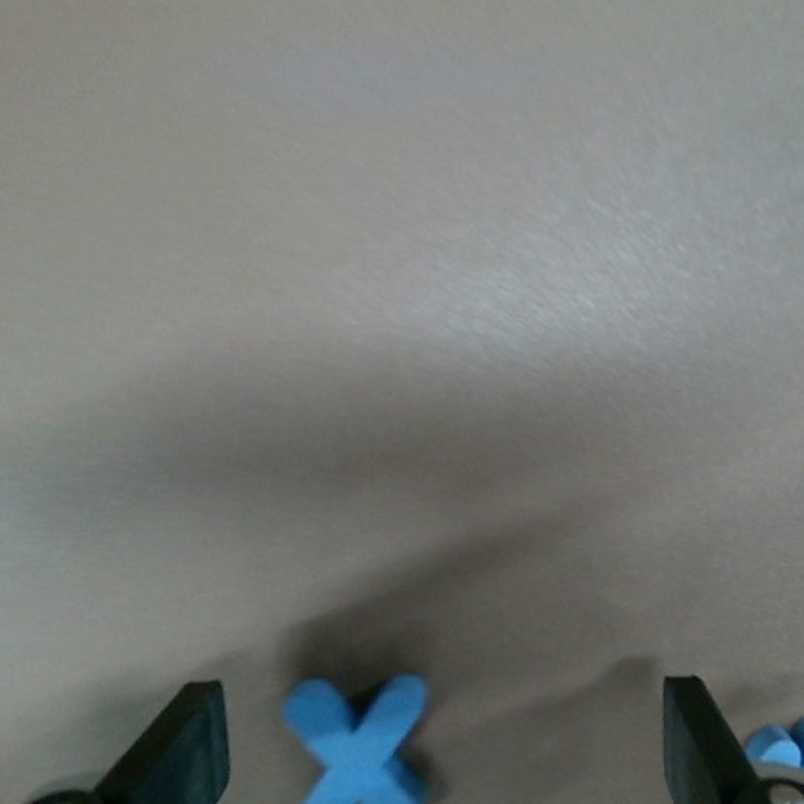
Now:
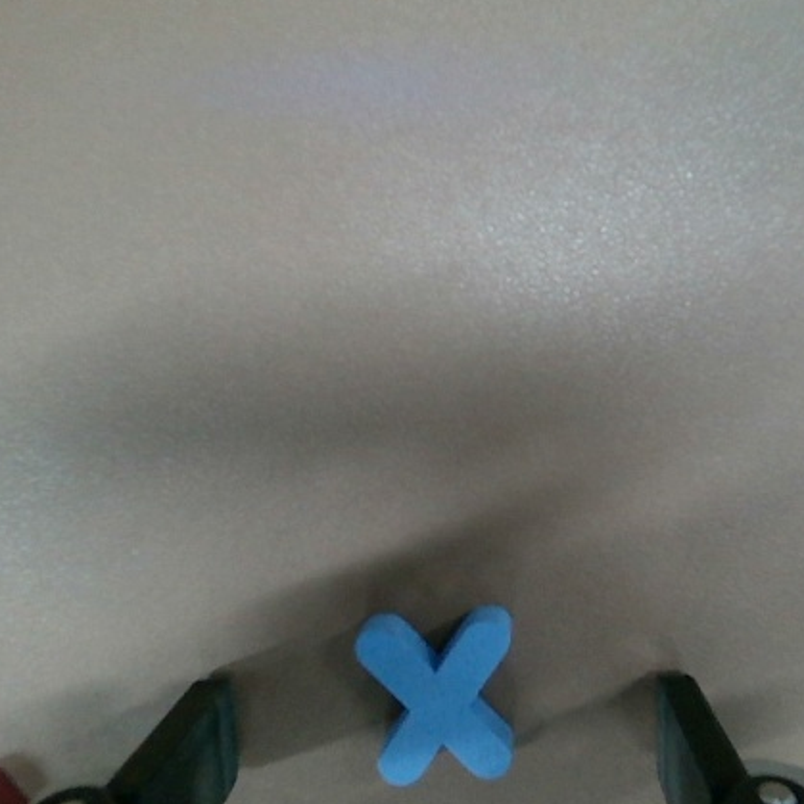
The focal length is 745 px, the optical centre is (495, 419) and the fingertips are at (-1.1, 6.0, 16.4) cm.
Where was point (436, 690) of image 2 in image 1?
[353, 751]
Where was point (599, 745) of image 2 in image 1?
[508, 802]
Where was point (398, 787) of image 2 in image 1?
out of view
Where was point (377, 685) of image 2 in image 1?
[300, 746]
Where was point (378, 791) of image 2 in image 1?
out of view
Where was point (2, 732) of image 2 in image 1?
out of view
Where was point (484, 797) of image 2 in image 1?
out of view
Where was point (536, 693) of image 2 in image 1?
[448, 754]
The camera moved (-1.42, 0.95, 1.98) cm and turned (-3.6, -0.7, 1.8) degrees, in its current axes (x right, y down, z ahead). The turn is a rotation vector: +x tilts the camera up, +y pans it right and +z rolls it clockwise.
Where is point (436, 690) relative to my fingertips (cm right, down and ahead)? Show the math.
Same point in image 1: (353, 751)
Lens distortion: small
Corrected for the turn = (353, 751) rotated by (3.6, 0.7, -1.8) degrees = (375, 700)
Shift in x = 375 - 436 = -61 px
Pixels from centre = 375 - 495 = -120 px
Depth = (focal length * move right - pixels from centre * move ahead) / shift = (745 * (-1.42) - (-120) * 1.98) / (-61) = (-1057.9 - (-237.6)) / (-61) = -820.3 / (-61) = 13.4 cm
Right of the camera = (x - centre x) * depth / focal length = (436 - 495) * 13.4 / 745 = -1.1 cm
Down from the camera = (y - centre y) * depth / focal length = (690 - 419) * 13.4 / 745 = 4.9 cm
Offset = (right, down, depth) - fingertips = (-1.1, 4.9, 13.4) - (-1.1, 6.0, 16.4) = (0.0, -1.1, -3.0) cm
Between the fingers? maybe
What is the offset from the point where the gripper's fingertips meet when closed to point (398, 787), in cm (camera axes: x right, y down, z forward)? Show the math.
Same point in image 1: out of view, so can't triangulate
Estimated depth: about 14.7 cm
Right of the camera = (x - centre x) * depth / focal length = (398 - 495) * 14.7 / 745 = -1.9 cm
Down from the camera = (y - centre y) * depth / focal length = (787 - 419) * 14.7 / 745 = 7.3 cm
Offset = (right, down, depth) - fingertips = (-1.9, 7.3, 14.7) - (-1.1, 6.0, 16.4) = (-0.8, 1.3, -1.7) cm
Between the fingers? maybe
